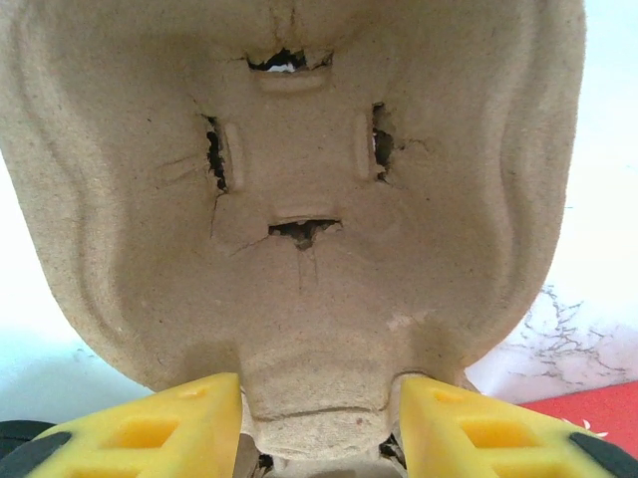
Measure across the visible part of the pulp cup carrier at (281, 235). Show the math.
Actual size ~ 10.3 cm
Opposite edges: (31, 235), (558, 235)
Size in the image = 558 - 31 = 527 px
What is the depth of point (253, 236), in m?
0.116
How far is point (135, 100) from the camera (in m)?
0.082
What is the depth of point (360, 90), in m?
0.105
